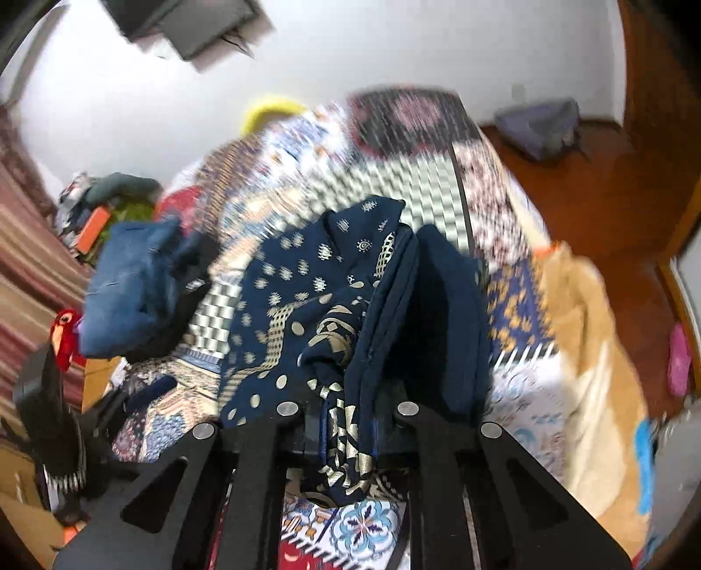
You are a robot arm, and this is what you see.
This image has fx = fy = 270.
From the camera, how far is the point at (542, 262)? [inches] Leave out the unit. 8.3
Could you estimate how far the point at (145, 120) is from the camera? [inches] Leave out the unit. 36.6
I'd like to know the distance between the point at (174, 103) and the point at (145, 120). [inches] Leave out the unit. 8.4
